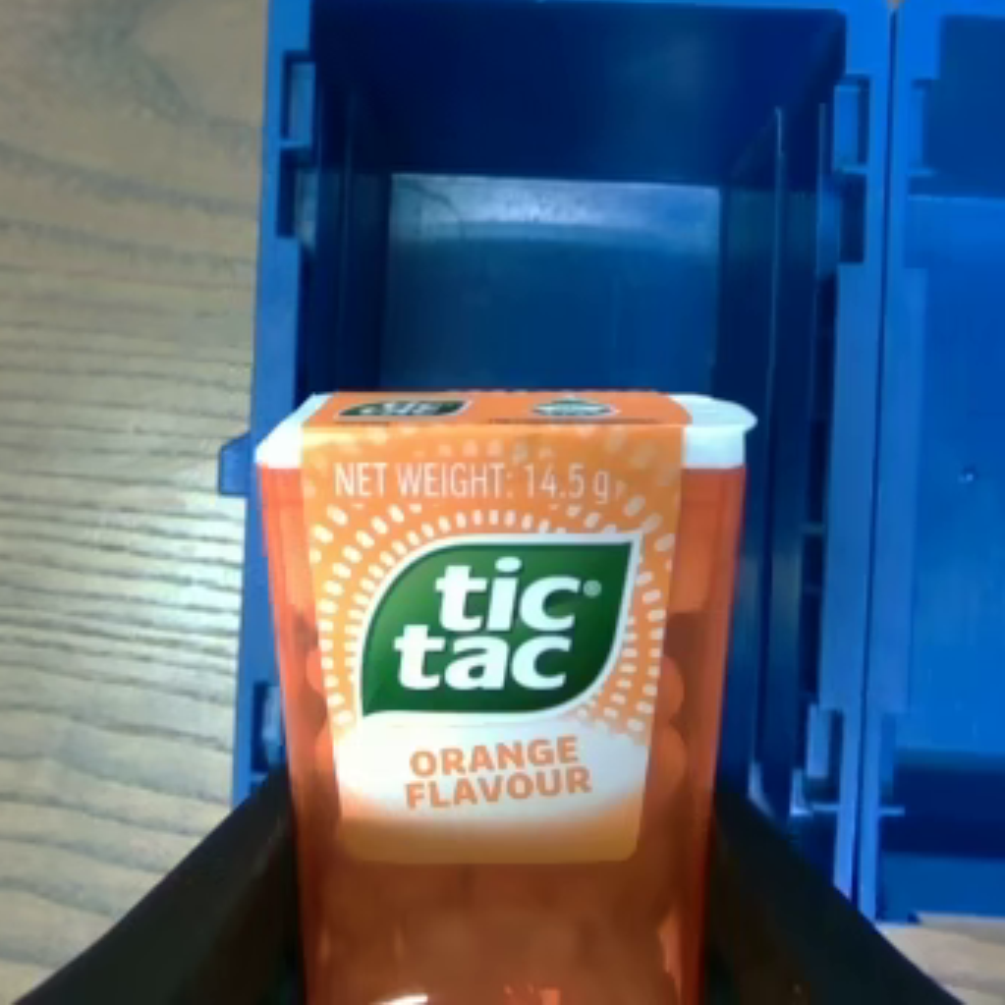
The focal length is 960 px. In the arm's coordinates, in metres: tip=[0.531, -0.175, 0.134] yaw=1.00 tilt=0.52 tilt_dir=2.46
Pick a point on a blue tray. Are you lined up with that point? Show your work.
Blue tray: pixel (564, 269)
Going straight down, the gripper lands at: (485, 830)
Gap right in the picture ≈ 0.017 m
Gap up in the picture ≈ 0.090 m
Picture right, in the arm's axes = (cos(yaw), sin(yaw)) = (cos(1.00), sin(1.00)) = (0.540, 0.841)
Picture up, in the arm's axes = (-sin(yaw), cos(yaw)) = (-0.841, 0.540)
Move = gap right × picture right + gap up × picture up = 0.017 × (0.540, 0.841) + 0.090 × (-0.841, 0.540) = (-0.067, 0.063) m
Target = tip + move = (0.531, -0.175) + (-0.067, 0.063) = (0.464, -0.112) m
Length of the move = √((-0.067)² + 0.063²) = 0.092 m
Lined up (within 0.02 m)? 0.092 ≥ 0.02, so no
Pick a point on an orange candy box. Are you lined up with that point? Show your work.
Orange candy box: pixel (505, 679)
Going straight down, the gripper lands at: (485, 830)
Gap right in the picture ≈ 0.001 m
Gap up in the picture ≈ 0.019 m
Picture right, in the arm's axes = (cos(yaw), sin(yaw)) = (cos(1.00), sin(1.00)) = (0.540, 0.841)
Picture up, in the arm's axes = (-sin(yaw), cos(yaw)) = (-0.841, 0.540)
Move = gap right × picture right + gap up × picture up = 0.001 × (0.540, 0.841) + 0.019 × (-0.841, 0.540) = (-0.015, 0.011) m
Target = tip + move = (0.531, -0.175) + (-0.015, 0.011) = (0.516, -0.164) m
Length of the move = √((-0.015)² + 0.011²) = 0.019 m
Lined up (within 0.02 m)? 0.019 < 0.02, so yes
